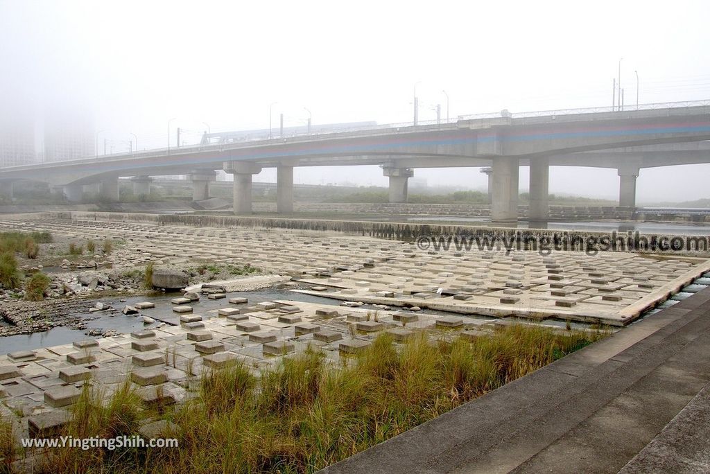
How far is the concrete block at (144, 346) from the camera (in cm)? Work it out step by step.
Edges: (131, 346), (158, 346)
Real span ≈ 36.8 cm
Apparent span = 158 − 131 = 27 px
Focal length ≈ 550 px
Depth = focal length × real span ÷ apparent span = 550 × 36.8 ÷ 27 = 749.6 cm
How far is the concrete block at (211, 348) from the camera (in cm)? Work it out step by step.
Edges: (194, 349), (224, 345)
Real span ≈ 38.7 cm
Apparent span = √((224 − 194)² + (349 − 345)²) = 30 px
Depth = focal length × real span ÷ apparent span = 550 × 38.7 ÷ 30 = 709.5 cm
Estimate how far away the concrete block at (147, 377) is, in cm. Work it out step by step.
Edges: (130, 377), (167, 375)
Real span ≈ 39.0 cm
Apparent span = √((167 − 130)² + (377 − 375)²) = 37 px
Depth = focal length × real span ÷ apparent span = 550 × 39.0 ÷ 37 = 579.7 cm
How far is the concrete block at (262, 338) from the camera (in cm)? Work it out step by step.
Edges: (249, 338), (276, 336)
Real span ≈ 39.6 cm
Apparent span = √((276 − 249)² + (338 − 336)²) = 27 px
Depth = focal length × real span ÷ apparent span = 550 × 39.6 ÷ 27 = 806.7 cm
